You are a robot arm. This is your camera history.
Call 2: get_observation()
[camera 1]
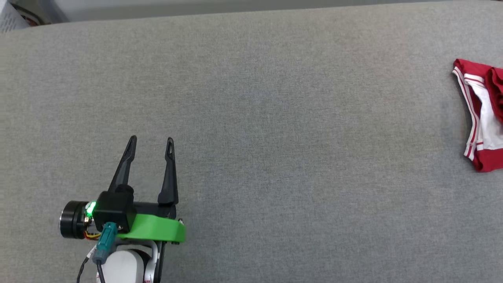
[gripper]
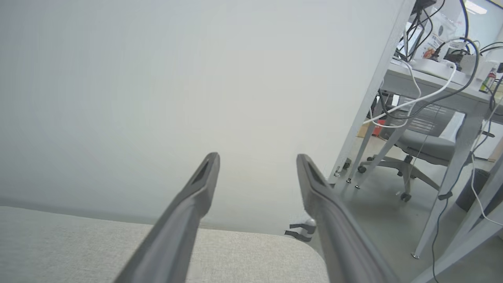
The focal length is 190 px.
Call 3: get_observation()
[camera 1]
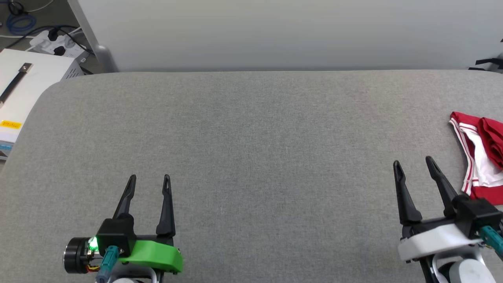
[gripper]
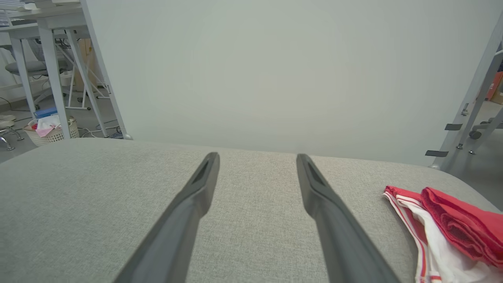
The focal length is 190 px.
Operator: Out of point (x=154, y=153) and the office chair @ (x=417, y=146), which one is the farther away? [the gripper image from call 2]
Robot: office chair @ (x=417, y=146)
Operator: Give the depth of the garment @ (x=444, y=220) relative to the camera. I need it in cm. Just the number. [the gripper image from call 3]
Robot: 23
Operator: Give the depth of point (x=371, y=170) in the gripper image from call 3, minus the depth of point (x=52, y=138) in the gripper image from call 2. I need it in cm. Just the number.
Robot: -9
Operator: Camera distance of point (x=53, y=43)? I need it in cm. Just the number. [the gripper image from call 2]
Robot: 39
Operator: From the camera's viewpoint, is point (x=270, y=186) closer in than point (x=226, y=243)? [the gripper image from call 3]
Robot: no
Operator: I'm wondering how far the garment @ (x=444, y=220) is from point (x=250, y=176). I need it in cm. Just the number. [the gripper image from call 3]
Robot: 28
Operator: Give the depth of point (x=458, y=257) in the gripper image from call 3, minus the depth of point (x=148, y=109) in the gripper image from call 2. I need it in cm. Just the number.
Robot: -27
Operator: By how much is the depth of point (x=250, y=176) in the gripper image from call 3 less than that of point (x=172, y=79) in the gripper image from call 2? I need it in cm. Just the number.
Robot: 8
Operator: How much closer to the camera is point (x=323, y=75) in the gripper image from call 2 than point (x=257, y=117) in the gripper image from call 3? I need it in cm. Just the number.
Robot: 21
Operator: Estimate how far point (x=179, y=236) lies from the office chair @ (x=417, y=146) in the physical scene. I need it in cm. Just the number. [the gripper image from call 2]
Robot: 174
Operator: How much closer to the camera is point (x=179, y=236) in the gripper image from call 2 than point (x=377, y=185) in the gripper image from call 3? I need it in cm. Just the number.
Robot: 28
